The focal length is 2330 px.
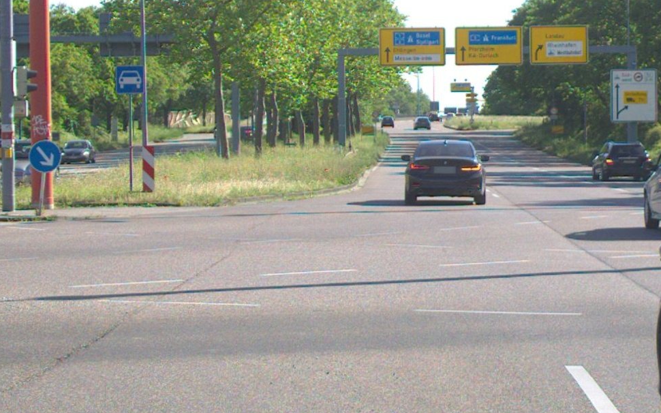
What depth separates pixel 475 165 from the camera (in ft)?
167

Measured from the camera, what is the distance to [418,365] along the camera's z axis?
15.7 metres

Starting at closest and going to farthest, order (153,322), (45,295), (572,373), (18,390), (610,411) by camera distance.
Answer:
1. (610,411)
2. (18,390)
3. (572,373)
4. (153,322)
5. (45,295)

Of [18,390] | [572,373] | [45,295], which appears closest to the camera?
[18,390]

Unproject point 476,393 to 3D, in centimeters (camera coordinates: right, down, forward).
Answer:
(88, 113, 1415)

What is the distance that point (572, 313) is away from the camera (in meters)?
20.1

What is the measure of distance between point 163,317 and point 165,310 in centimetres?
82

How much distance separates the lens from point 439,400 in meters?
13.7

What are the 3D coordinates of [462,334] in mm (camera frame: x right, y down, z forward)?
(1020, 981, 18022)

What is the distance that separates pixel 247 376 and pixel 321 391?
100 centimetres

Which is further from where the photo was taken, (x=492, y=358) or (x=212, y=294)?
(x=212, y=294)

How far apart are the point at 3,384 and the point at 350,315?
575 cm

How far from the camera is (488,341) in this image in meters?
17.5

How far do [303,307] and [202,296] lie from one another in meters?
1.77

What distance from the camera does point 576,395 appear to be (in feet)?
45.7

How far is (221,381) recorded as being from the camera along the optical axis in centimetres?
1466

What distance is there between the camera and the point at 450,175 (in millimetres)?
51127

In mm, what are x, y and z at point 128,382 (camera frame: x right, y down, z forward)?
(-1260, 1090, 14627)

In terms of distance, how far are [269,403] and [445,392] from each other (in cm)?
120

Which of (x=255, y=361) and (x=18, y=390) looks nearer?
(x=18, y=390)

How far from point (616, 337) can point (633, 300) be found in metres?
3.17

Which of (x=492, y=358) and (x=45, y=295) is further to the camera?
(x=45, y=295)

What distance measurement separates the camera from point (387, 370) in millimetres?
15441
